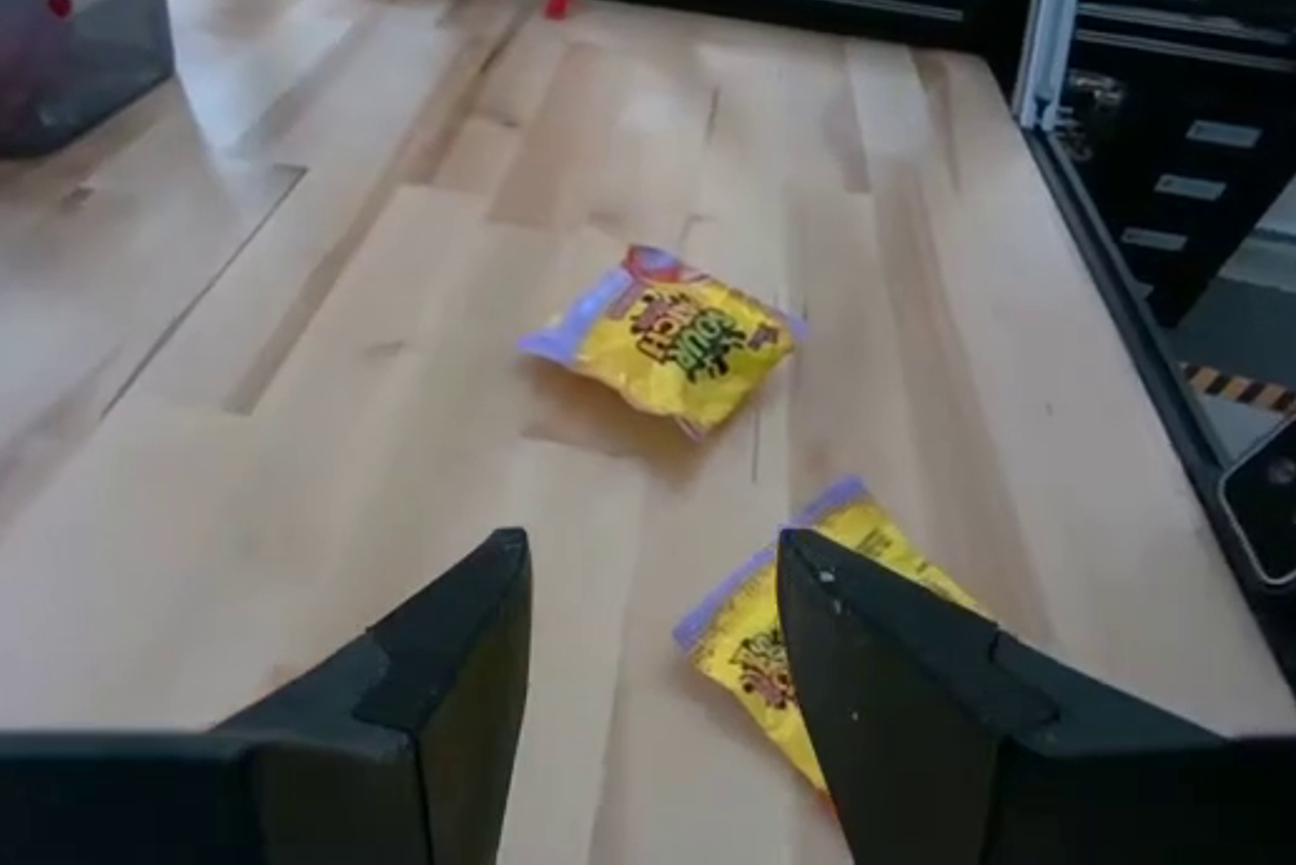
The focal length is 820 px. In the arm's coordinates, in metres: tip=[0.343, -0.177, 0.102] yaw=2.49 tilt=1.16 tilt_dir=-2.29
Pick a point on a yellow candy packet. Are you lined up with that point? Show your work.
Yellow candy packet: pixel (663, 334)
Spot straight below the gripper: (560, 840)
Offset right in the picture ~ 0.028 m
Offset up in the picture ~ 0.156 m
Picture right, in the arm's axes = (cos(yaw), sin(yaw)) = (cos(2.49), sin(2.49)) = (-0.795, 0.606)
Picture up, in the arm's axes = (-sin(yaw), cos(yaw)) = (-0.606, -0.795)
Move = offset right * picture right + offset up * picture up = 0.028 * (-0.795, 0.606) + 0.156 * (-0.606, -0.795) = (-0.117, -0.107) m
Goal = tip + move = (0.343, -0.177) + (-0.117, -0.107) = (0.226, -0.284) m
Distance to move = sqrt((-0.117)**2 + (-0.107)**2) = 0.159 m
Lined up (within 0.02 m)? 0.159 >= 0.02, so no
